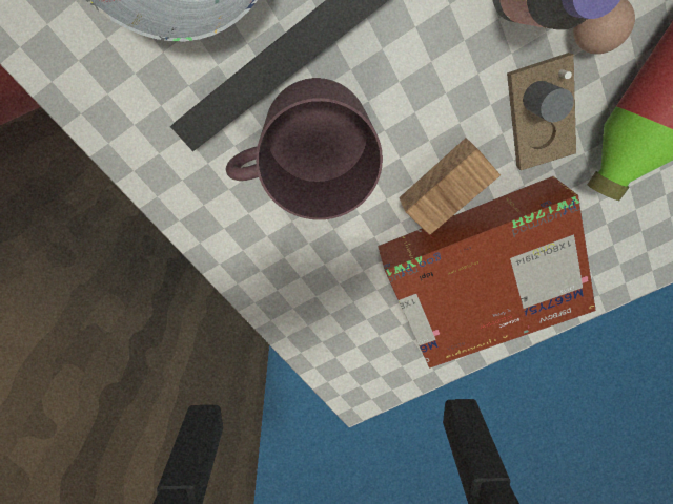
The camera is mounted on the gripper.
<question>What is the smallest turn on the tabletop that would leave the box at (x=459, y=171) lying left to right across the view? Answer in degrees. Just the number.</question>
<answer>45</answer>
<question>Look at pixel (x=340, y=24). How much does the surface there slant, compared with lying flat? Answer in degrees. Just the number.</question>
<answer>0</answer>
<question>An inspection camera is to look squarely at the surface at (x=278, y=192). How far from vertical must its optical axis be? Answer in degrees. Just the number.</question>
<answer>89</answer>
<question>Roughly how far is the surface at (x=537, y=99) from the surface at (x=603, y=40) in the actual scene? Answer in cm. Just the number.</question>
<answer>5.6</answer>
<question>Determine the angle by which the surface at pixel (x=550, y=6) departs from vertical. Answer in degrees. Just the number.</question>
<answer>27</answer>
